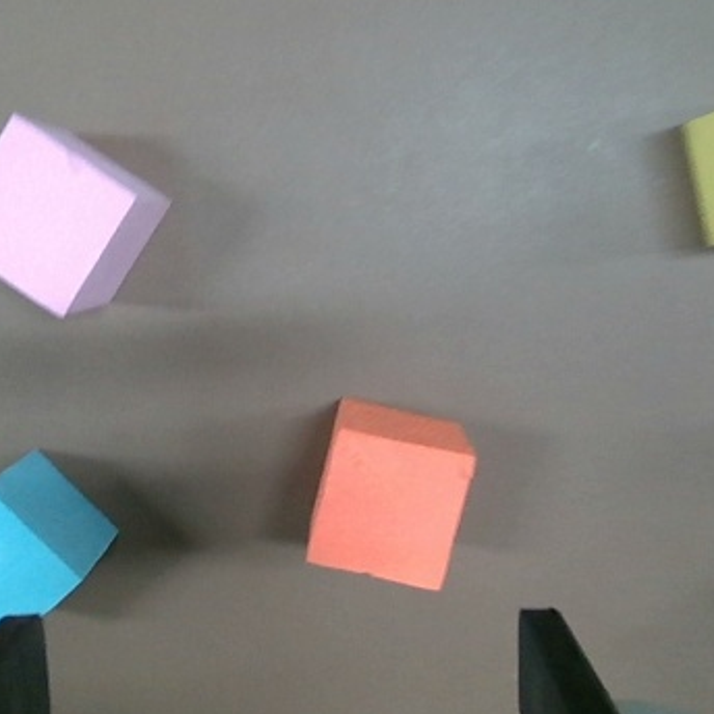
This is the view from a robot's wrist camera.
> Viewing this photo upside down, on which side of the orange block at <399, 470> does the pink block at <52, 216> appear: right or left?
right
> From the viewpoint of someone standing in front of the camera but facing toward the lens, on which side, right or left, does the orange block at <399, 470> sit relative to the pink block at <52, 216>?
left
